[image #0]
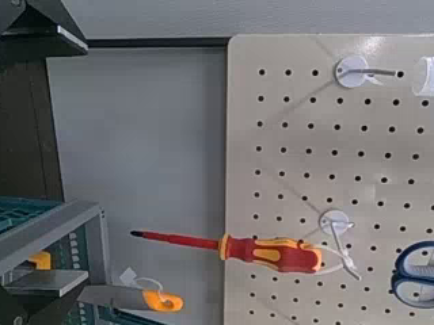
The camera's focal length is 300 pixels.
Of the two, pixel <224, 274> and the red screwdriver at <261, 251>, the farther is pixel <224, 274>.
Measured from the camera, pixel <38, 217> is 26.2 cm away.
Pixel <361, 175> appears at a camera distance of 32.8 cm.
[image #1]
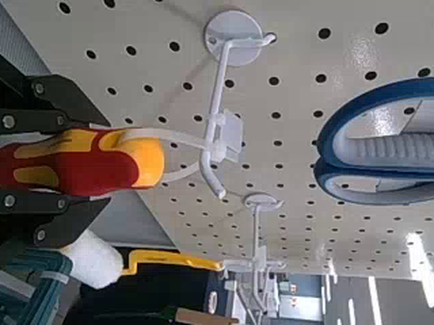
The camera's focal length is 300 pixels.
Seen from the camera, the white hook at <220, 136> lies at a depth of 12.8 cm.
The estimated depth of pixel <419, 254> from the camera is 34.3 cm.
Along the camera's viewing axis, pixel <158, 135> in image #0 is 40.2 cm out.
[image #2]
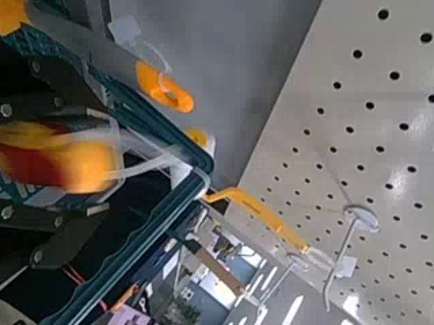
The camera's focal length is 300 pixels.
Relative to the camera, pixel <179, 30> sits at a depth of 33.2 cm.
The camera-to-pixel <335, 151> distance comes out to 26.7 cm.
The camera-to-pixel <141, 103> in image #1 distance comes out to 22.0 cm.
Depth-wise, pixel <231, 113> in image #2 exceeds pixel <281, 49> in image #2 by 9.8 cm.
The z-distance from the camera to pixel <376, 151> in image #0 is 31.9 cm.
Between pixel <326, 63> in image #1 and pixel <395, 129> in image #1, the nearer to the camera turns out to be pixel <326, 63> in image #1.
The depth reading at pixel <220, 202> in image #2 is 50.5 cm.
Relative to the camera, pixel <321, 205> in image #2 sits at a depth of 32.5 cm.
